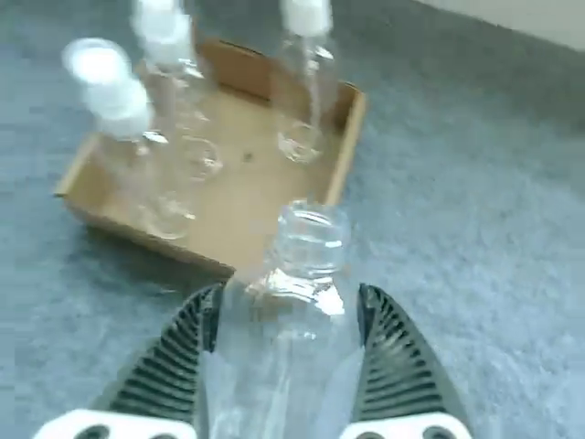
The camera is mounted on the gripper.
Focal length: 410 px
1. Quick one: depth of the point at (84, 66), in cm? No need to be exact. Answer in JSON.
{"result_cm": 14}
2. Does the point at (71, 107) lie farther from the camera than the point at (66, 264)? Answer in JSON.
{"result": true}
3. Along the camera's viewing axis, how much farther is the point at (210, 277) than the point at (123, 79), in cm? No need to be exact. Answer in JSON.
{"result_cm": 11}
4. depth from camera for the point at (309, 146)
(Unit: cm) No need to be exact. Answer in JSON.
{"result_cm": 30}
